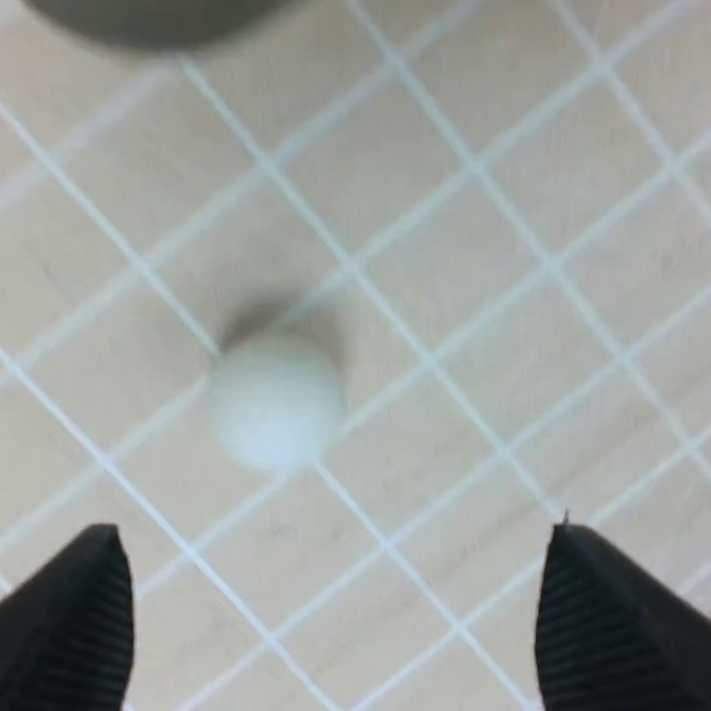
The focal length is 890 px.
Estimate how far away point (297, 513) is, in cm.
26.3
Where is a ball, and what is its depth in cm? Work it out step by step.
Position in the image: (277, 391)
Endpoints: (206, 403), (346, 403)
Span in pixels = 346 − 206 = 140 px
Physical span ≈ 3.6 cm
Depth = focal length × physical span / span in pixels = 890 × 3.6 / 140 = 22.9 cm
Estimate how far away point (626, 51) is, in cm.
25.1
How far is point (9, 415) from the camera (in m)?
0.247
